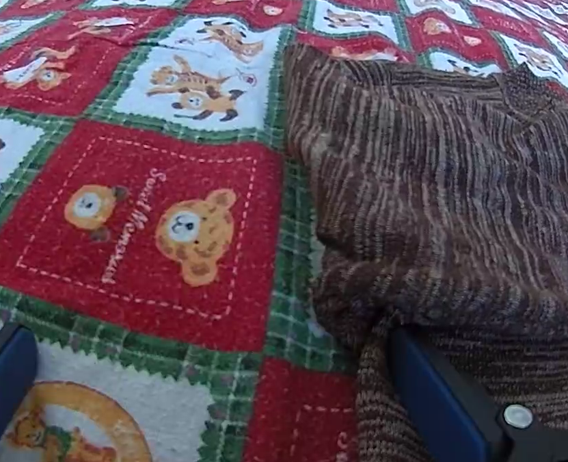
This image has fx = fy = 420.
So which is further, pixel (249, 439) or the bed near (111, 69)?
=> bed near (111, 69)
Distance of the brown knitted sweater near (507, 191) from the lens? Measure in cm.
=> 16.1
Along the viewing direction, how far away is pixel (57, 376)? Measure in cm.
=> 9.6
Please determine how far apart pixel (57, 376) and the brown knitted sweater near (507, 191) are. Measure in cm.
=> 17.8
